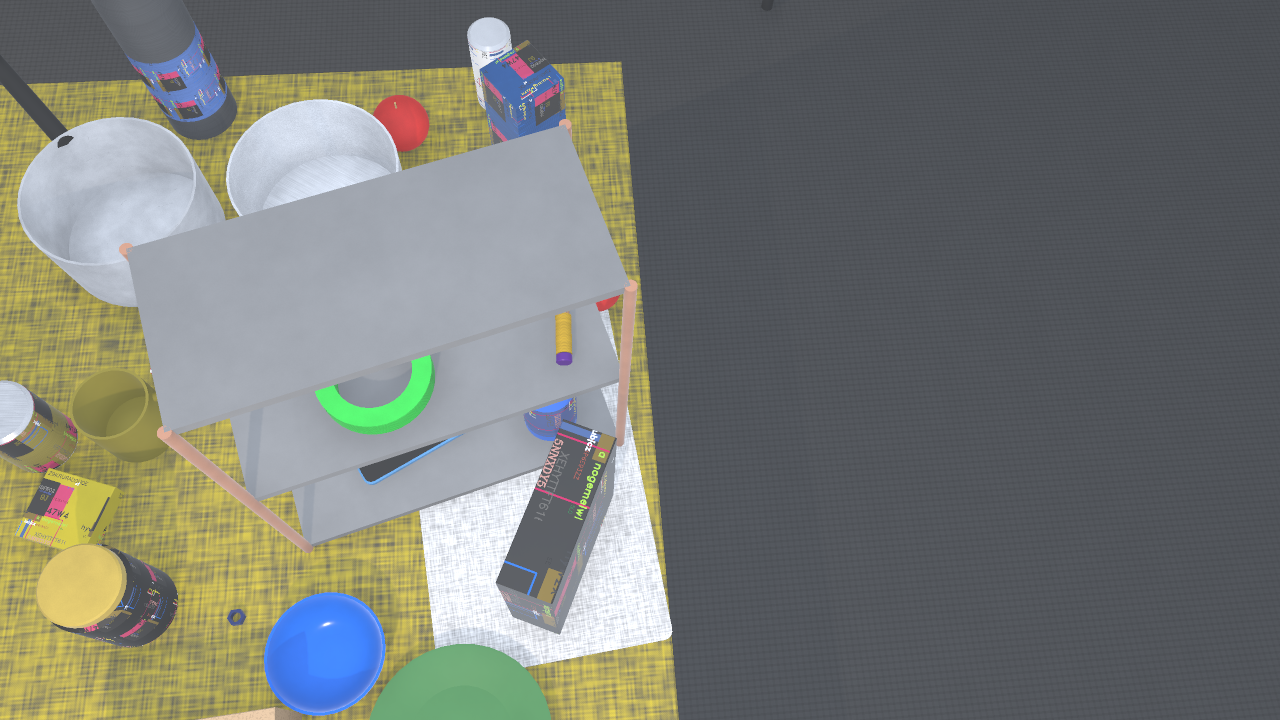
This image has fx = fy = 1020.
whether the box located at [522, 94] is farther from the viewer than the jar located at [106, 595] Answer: Yes.
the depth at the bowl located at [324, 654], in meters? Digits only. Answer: 1.102
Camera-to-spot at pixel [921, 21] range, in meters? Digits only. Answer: 2.496
